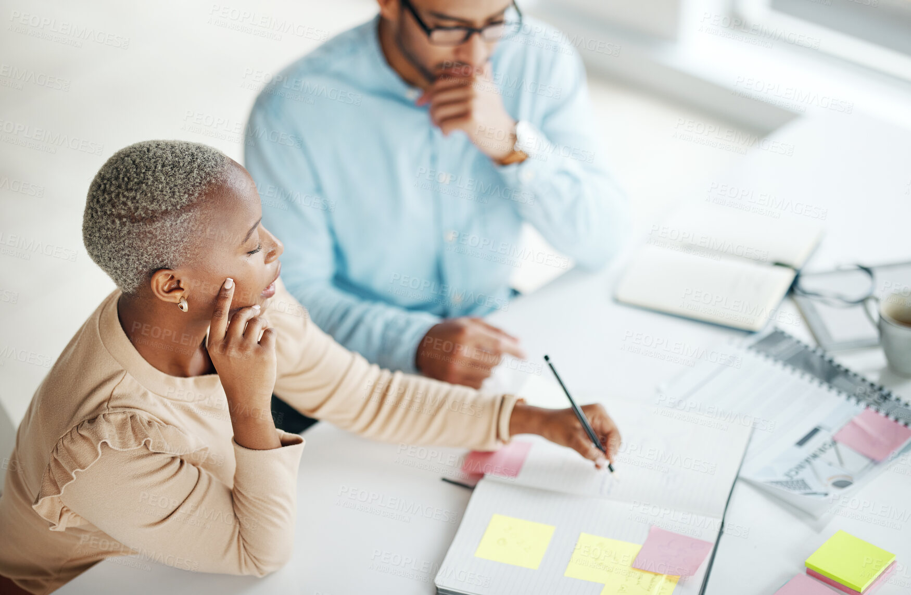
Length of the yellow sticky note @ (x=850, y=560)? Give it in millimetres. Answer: 71
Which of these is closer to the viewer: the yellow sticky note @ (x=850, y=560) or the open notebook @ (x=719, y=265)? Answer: yellow sticky note
